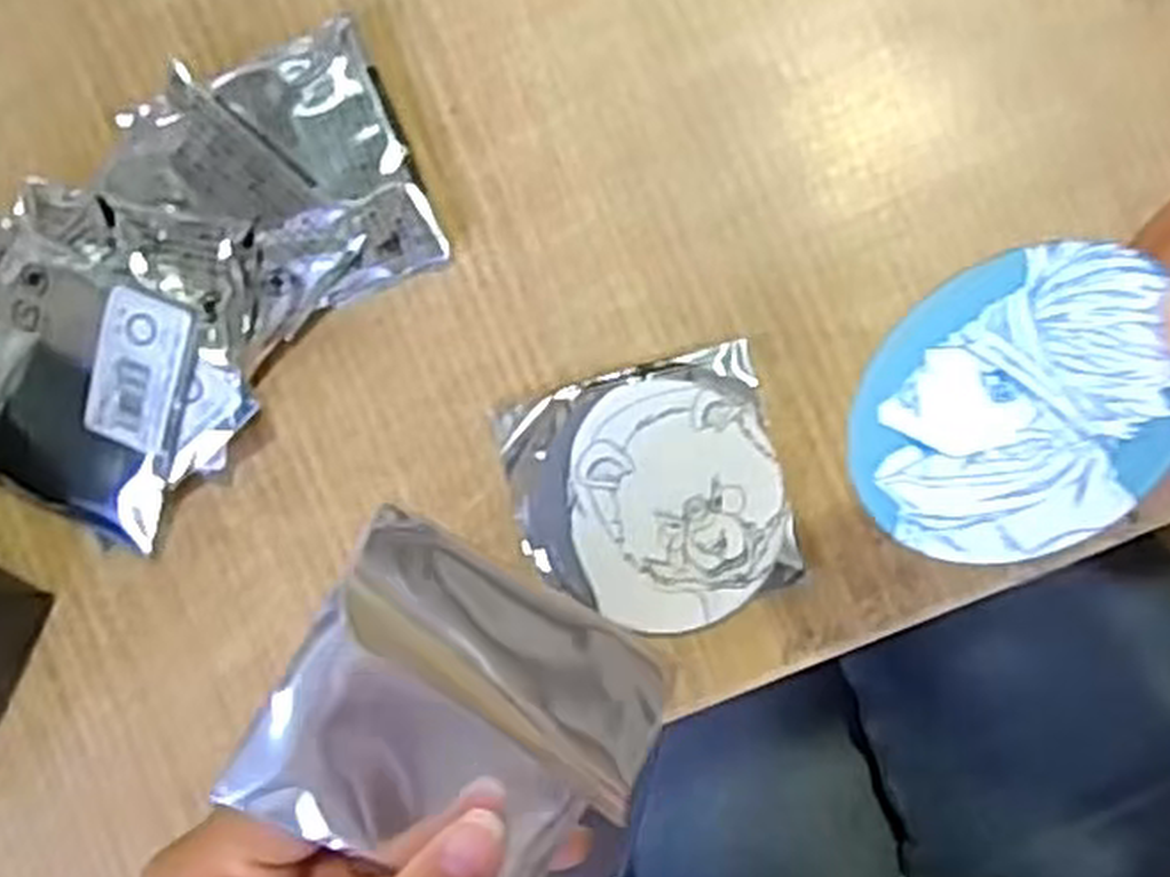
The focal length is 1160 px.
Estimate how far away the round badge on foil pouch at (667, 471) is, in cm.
29.8
